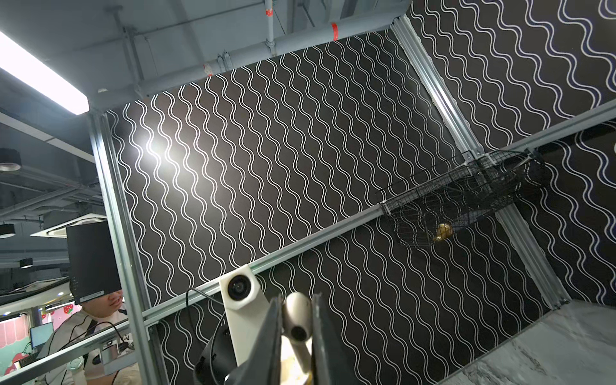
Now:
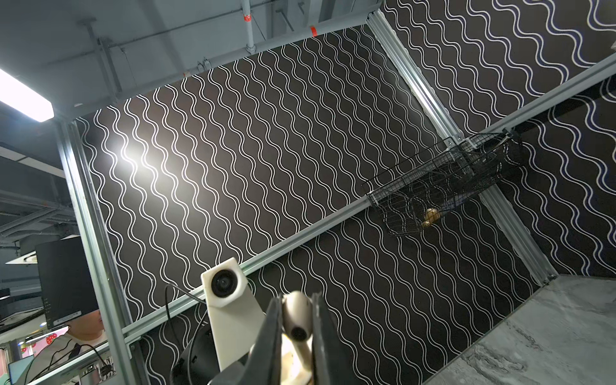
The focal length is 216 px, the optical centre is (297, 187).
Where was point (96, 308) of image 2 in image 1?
[118, 290]
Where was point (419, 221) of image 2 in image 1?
[430, 234]
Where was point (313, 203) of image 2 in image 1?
[326, 208]
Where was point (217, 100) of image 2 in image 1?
[239, 100]
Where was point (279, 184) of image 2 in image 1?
[294, 186]
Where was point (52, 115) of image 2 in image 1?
[87, 109]
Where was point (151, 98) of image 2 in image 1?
[177, 95]
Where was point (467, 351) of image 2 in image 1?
[469, 366]
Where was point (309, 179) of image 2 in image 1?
[323, 183]
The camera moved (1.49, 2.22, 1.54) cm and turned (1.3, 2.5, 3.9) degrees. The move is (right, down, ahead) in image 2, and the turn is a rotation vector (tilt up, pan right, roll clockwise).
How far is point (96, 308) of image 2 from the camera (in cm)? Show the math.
Match in image 1: (118, 290)
Lens distortion: small, but non-square pixels can throw off triangulation
Depth: about 60.0 cm
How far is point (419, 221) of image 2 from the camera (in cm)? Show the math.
Match in image 1: (430, 234)
Lens distortion: small
With the camera's turn undone = (430, 234) rotated by (-1.3, -2.5, -3.9) degrees = (421, 229)
Shift in y = 229 - 221 = 8 px, too small to triangulate
Depth: about 62.8 cm
